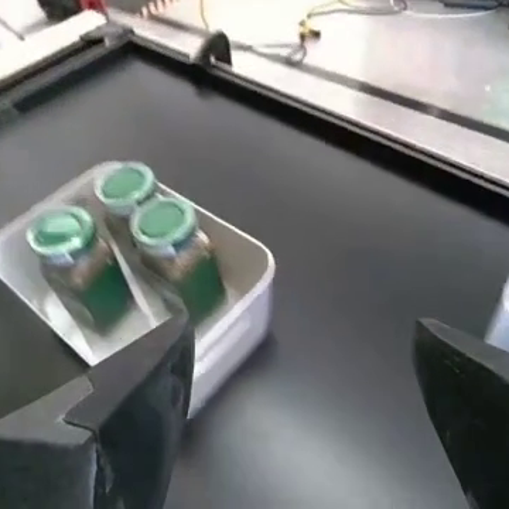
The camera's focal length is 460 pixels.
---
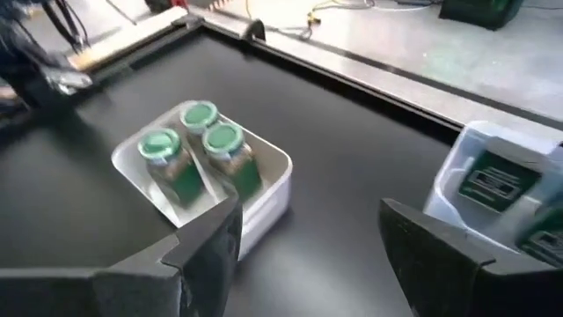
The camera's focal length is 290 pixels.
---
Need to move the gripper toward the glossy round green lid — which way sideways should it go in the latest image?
left
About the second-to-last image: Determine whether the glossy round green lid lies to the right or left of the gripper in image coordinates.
left
